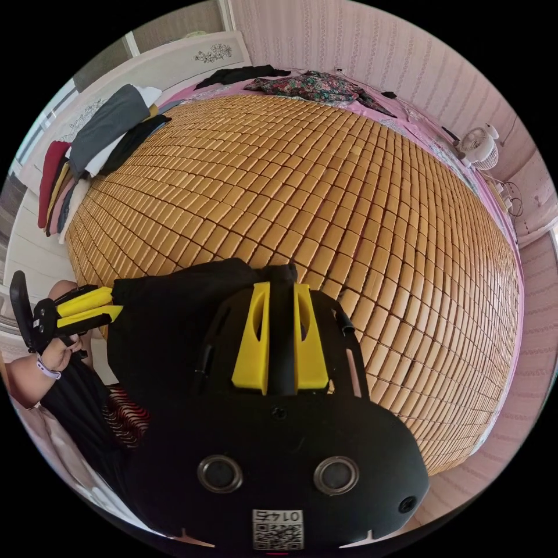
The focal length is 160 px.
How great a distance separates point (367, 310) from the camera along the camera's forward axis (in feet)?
0.616

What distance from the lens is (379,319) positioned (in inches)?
7.28

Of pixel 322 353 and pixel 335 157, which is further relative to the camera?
pixel 335 157

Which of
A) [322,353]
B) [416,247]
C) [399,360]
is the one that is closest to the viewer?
[322,353]

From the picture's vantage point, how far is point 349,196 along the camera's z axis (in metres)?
0.235

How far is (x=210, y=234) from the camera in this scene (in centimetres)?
22.3

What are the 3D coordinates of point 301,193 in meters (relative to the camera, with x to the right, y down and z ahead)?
(0.036, -0.145, 0.240)

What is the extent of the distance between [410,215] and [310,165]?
20.6 centimetres

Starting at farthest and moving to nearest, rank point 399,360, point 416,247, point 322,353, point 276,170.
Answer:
point 276,170, point 416,247, point 399,360, point 322,353

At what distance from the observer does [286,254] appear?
211 millimetres

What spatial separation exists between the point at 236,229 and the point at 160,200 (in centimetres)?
18.9

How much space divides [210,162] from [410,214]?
403 millimetres

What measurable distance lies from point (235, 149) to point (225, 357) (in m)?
0.391

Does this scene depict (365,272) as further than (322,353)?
Yes

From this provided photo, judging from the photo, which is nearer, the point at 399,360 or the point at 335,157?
the point at 399,360

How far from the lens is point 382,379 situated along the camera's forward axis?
169 mm

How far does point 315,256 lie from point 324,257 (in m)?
0.012

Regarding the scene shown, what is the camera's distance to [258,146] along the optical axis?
0.903 ft

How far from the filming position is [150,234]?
0.225 m

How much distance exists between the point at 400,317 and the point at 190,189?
405 mm

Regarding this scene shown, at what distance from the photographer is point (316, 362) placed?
2.53 inches

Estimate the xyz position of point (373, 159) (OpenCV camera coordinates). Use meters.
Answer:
(0.201, -0.265, 0.255)

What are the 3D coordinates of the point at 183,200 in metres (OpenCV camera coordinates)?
(-0.173, -0.149, 0.241)
